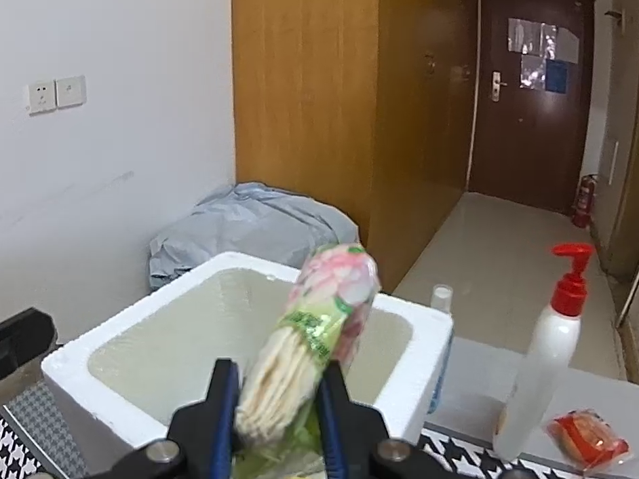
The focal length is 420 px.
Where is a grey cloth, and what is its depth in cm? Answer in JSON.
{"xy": [281, 226], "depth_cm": 137.1}
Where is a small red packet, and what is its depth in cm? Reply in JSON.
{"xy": [582, 435], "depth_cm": 29.0}
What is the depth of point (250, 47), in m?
1.409
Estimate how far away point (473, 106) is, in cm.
309.7
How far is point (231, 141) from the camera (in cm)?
161.9
